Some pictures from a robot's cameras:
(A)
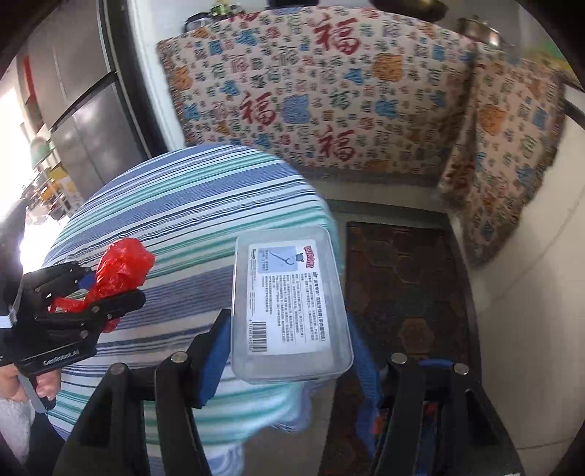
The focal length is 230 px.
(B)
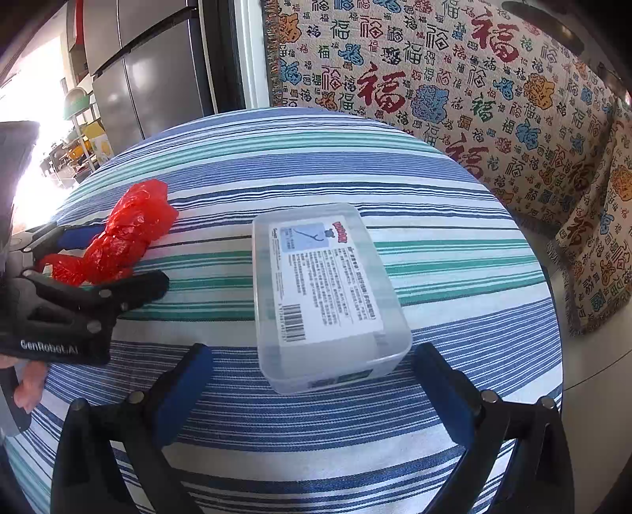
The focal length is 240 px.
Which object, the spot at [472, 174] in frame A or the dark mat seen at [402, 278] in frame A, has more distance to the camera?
the dark mat seen at [402, 278] in frame A
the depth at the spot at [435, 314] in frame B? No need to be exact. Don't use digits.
twelve centimetres
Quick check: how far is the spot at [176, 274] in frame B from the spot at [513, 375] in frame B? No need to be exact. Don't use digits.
twenty-one centimetres
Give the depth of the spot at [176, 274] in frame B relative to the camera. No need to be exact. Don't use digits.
thirteen centimetres
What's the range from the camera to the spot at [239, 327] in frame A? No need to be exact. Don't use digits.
thirteen centimetres
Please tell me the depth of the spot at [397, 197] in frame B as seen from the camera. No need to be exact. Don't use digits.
nineteen centimetres
